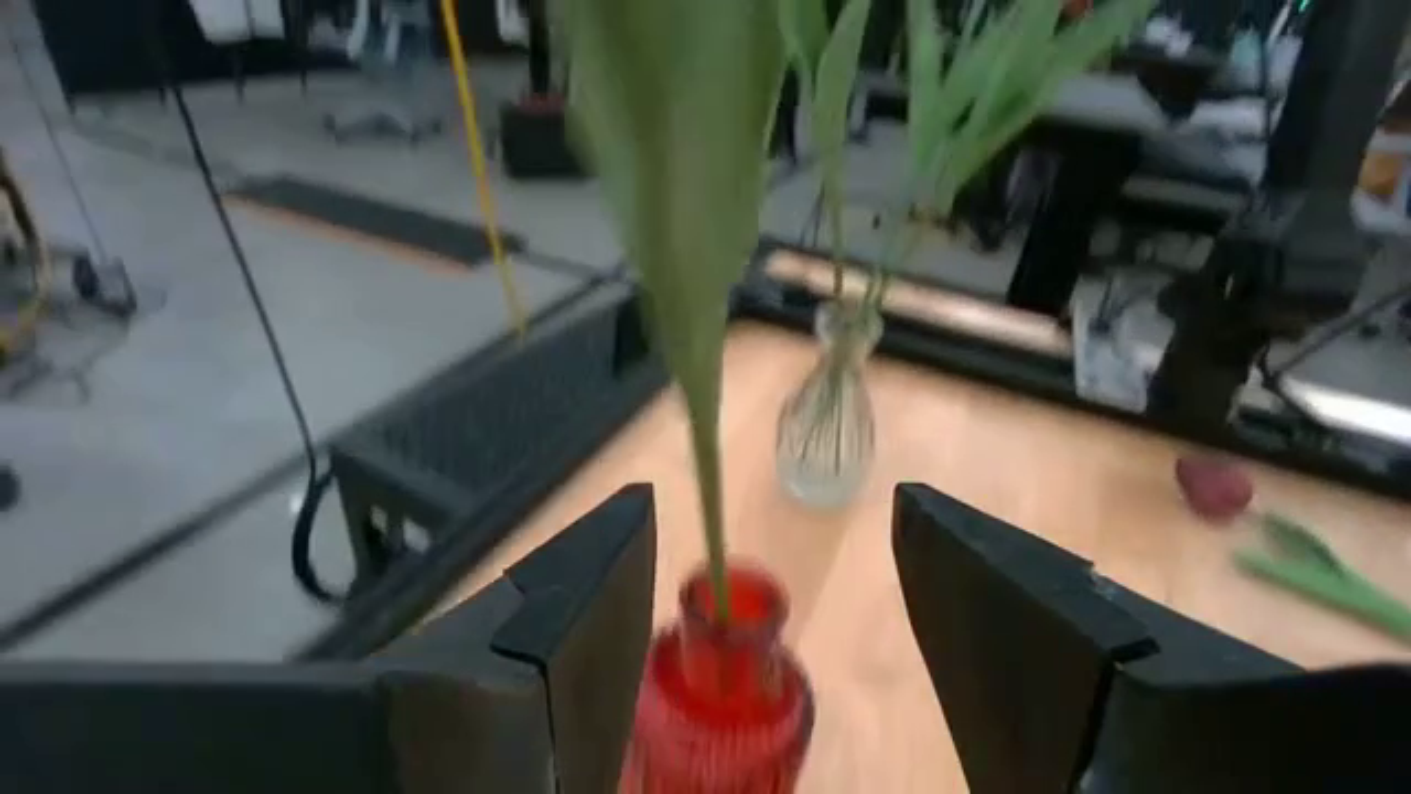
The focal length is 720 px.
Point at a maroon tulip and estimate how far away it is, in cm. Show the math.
Position in the image: (1218, 488)
Opposite edges: (1214, 457), (1214, 521)
Size in pixels = 521 - 457 = 64 px
Real size: about 4.1 cm
Distance = focal length * real size / size in pixels = 720 * 4.1 / 64 = 46.1 cm
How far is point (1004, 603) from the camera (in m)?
0.075
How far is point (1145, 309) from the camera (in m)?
0.627
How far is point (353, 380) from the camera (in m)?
2.073
